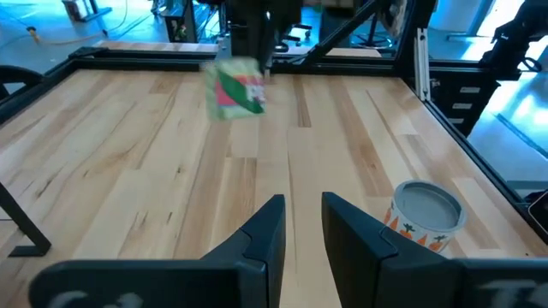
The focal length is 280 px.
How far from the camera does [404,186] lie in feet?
0.911

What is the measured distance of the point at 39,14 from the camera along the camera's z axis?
3.572 meters

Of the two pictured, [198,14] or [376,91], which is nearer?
[376,91]

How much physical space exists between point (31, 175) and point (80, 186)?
7.2 cm

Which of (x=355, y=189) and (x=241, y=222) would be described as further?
(x=355, y=189)

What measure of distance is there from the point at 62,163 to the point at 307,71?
480mm

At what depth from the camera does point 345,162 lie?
1.291ft

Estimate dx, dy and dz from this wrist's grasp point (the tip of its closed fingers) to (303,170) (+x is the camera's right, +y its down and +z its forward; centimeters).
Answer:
(2.6, 0.0, 26.7)

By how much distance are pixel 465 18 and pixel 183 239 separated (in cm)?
453.2

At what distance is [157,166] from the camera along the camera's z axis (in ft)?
1.217

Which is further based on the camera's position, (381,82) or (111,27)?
(111,27)

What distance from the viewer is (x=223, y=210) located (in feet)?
1.043

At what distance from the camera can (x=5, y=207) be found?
22.5 centimetres

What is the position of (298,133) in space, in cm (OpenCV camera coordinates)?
(3.4, -3.6, 44.2)

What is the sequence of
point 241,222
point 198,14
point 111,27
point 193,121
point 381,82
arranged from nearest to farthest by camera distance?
point 241,222, point 193,121, point 381,82, point 198,14, point 111,27

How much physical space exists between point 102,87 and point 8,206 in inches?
14.78

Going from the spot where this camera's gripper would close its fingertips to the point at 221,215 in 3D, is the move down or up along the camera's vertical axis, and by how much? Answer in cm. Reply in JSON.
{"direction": "down", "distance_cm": 4.7}

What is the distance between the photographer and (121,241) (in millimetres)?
282

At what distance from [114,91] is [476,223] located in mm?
614

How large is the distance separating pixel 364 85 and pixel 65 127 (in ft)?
1.825

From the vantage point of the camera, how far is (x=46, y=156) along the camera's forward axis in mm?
375

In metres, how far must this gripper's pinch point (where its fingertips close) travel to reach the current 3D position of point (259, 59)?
0.227

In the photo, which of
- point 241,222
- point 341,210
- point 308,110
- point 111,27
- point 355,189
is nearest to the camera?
point 341,210

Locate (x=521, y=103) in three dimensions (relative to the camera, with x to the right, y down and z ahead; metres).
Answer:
(2.036, -0.439, 2.279)

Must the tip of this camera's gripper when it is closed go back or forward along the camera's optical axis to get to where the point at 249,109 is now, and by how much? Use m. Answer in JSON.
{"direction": "forward", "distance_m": 0.189}

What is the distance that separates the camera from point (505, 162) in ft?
5.464

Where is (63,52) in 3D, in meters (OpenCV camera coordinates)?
(-2.087, -1.021, 2.688)
